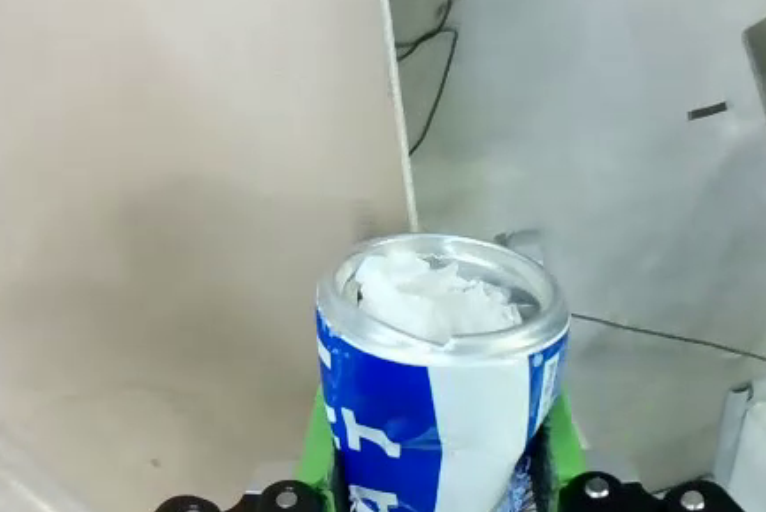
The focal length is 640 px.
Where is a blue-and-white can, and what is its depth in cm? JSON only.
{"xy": [436, 420], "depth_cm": 11.3}
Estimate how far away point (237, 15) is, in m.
0.145
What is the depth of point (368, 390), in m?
0.113
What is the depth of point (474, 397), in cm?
11.2
